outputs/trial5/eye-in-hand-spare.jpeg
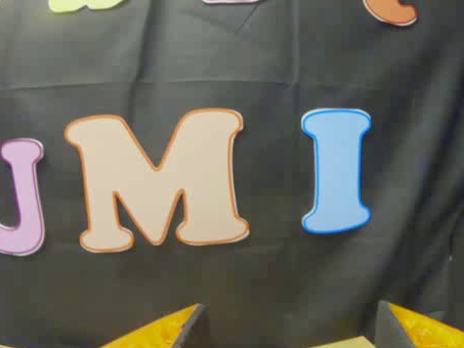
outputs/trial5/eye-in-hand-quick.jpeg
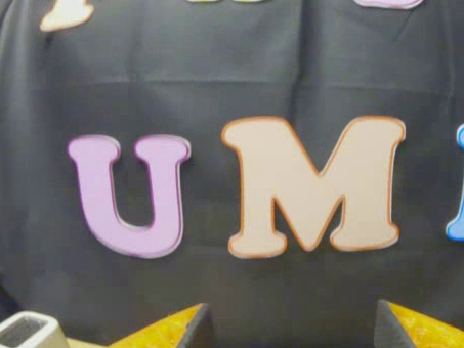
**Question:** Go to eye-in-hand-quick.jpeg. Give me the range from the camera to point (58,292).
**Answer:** Roughly 74.2 cm

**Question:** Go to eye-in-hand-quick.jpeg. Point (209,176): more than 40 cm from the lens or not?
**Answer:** Yes

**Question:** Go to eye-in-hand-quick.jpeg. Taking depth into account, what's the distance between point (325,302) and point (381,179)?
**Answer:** Roughly 32.5 cm

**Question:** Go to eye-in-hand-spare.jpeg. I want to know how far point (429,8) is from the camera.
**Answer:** Roughly 68.6 cm

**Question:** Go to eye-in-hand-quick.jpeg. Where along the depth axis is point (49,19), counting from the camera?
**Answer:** Roughly 69.7 cm

